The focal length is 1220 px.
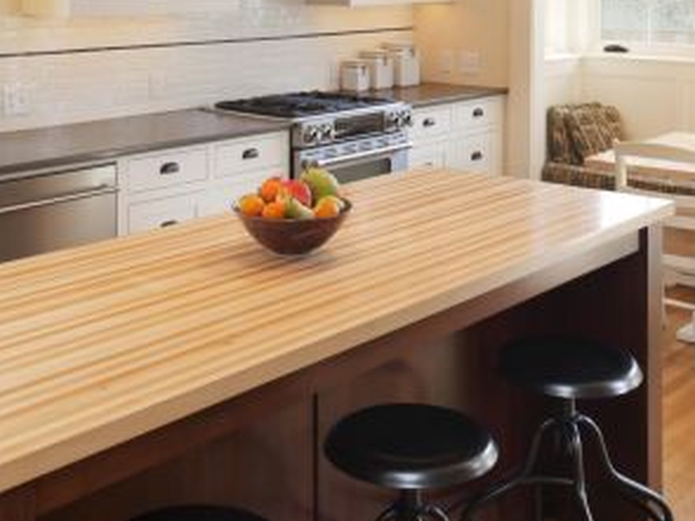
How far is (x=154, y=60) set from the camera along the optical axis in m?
5.42

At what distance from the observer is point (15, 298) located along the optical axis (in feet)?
8.20

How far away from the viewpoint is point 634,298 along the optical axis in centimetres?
345

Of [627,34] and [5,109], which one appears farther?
[627,34]

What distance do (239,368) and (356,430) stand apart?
2.06 feet

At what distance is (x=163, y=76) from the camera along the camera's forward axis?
18.0 ft

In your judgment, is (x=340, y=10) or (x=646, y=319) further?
(x=340, y=10)

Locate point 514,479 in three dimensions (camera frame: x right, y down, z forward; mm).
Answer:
(435, 569, 3242)

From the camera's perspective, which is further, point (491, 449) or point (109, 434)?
point (491, 449)

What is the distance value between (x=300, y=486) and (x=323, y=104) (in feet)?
9.87

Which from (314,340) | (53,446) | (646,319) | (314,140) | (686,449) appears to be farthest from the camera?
(314,140)

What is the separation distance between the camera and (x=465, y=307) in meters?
2.70

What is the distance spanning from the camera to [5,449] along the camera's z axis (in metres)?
1.71

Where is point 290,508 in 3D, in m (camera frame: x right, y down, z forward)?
(-0.13, 0.56, 2.80)

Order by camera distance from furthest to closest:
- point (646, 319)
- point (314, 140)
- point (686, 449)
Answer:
point (314, 140), point (686, 449), point (646, 319)

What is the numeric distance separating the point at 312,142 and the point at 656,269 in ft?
7.03

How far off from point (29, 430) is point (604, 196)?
7.37ft

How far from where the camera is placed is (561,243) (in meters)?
2.98

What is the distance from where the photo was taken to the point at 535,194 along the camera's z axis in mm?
3608

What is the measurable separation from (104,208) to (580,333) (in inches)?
72.8

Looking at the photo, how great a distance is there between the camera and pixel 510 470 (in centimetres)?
358

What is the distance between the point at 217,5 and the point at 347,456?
3.15m

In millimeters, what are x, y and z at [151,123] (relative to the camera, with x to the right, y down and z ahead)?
(-832, -581, 5129)
